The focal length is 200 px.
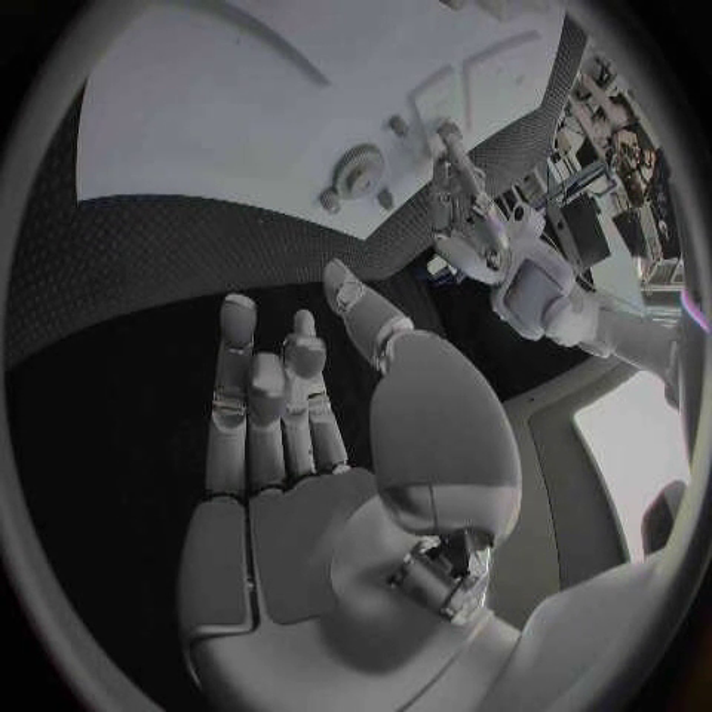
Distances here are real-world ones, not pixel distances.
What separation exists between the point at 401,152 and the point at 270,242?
0.183 metres

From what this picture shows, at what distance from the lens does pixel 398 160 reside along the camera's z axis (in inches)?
7.81

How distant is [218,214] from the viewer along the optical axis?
0.469 feet

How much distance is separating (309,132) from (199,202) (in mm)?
102

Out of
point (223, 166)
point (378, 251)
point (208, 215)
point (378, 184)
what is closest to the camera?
point (223, 166)

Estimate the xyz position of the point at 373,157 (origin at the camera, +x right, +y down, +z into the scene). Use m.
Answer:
(0.023, -0.158, 0.163)

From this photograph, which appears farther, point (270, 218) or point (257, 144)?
point (270, 218)

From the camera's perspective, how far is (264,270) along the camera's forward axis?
269 mm

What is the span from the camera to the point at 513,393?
244.8cm

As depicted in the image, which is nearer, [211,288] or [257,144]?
[257,144]

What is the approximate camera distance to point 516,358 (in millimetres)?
2329

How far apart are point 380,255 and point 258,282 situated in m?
0.320

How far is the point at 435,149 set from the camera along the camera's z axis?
0.193 meters

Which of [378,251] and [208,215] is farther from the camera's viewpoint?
[378,251]

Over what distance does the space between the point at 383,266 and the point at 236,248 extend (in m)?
0.462

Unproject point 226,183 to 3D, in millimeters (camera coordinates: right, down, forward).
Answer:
(-100, -111, 119)

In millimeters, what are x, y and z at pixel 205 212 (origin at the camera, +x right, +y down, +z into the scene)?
(-128, -101, 132)

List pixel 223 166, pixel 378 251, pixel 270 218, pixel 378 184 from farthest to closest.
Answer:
pixel 378 251 > pixel 378 184 > pixel 270 218 > pixel 223 166

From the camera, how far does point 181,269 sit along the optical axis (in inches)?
6.32

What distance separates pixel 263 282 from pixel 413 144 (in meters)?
0.264

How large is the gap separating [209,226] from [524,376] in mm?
3482

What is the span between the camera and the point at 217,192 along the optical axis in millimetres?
121

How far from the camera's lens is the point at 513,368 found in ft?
7.826
